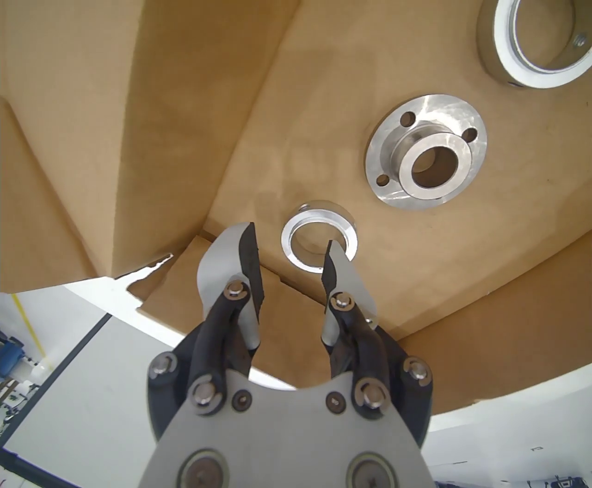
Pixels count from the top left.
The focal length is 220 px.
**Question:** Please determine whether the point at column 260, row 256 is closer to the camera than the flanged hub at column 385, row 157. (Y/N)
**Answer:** N

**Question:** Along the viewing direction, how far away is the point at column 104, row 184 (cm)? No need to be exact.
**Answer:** roughly 9 cm

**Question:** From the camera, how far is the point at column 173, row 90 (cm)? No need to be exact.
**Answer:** roughly 8 cm

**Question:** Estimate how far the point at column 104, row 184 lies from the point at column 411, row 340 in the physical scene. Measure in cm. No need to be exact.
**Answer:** roughly 24 cm

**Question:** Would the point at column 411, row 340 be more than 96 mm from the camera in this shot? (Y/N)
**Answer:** Y

